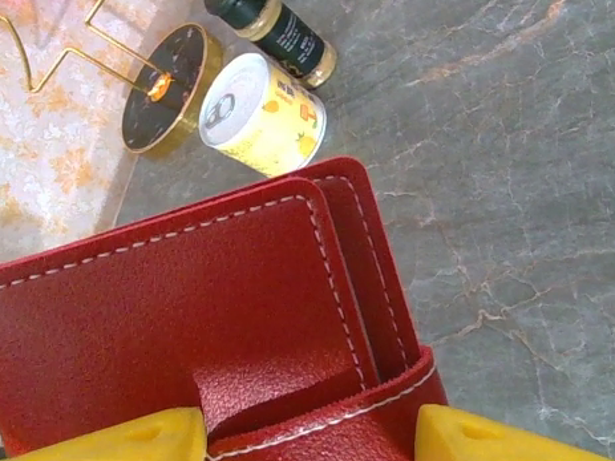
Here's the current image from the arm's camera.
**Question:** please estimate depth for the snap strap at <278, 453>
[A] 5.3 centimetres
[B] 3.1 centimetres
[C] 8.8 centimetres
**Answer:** [C] 8.8 centimetres

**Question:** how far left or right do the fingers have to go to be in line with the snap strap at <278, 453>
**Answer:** 0.5 centimetres to the left

